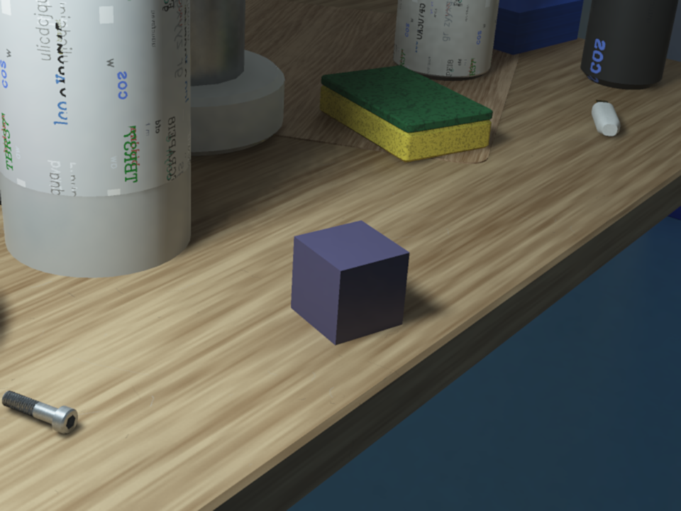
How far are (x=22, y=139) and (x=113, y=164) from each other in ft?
0.131

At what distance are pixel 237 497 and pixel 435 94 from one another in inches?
14.36

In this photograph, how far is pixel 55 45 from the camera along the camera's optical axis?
41.4 centimetres

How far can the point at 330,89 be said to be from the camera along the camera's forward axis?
2.174 feet

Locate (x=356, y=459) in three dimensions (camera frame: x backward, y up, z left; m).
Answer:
(-1.848, -0.366, -0.029)

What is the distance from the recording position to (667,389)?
2.111m

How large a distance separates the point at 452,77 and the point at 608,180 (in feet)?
0.609

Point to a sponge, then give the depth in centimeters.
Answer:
(406,112), 61.2 centimeters

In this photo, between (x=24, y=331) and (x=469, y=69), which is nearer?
(x=24, y=331)

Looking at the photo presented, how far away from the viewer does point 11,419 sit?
14.48 inches

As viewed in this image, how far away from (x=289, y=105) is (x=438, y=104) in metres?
0.110

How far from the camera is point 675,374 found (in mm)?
2166

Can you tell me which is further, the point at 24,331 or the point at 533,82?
the point at 533,82

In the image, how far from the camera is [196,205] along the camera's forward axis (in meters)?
0.539

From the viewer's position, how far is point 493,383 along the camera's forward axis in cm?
209.2

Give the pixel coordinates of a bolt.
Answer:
[42, 411]

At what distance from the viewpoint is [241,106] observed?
591 millimetres

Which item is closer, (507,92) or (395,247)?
(395,247)

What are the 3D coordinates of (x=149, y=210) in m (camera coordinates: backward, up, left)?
(-0.461, 0.020, 0.086)
